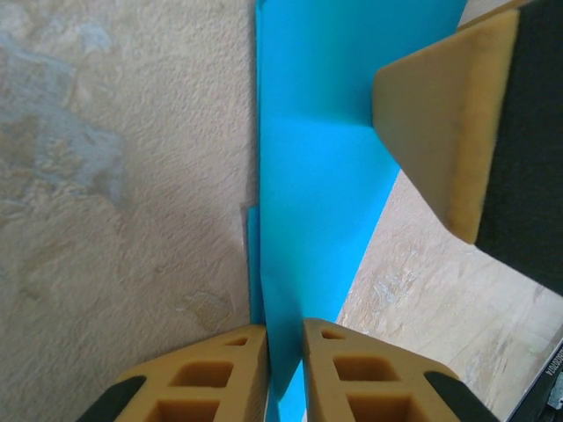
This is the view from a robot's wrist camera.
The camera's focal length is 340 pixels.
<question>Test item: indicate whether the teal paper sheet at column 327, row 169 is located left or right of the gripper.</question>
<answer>Right</answer>
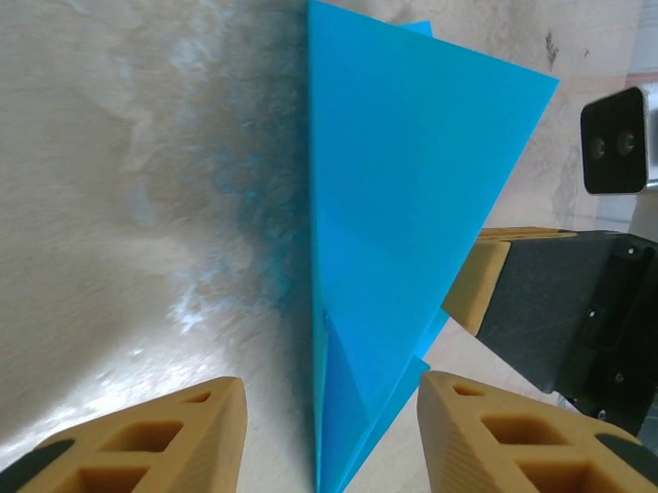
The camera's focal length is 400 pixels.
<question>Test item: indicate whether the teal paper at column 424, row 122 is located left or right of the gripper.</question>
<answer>Right</answer>
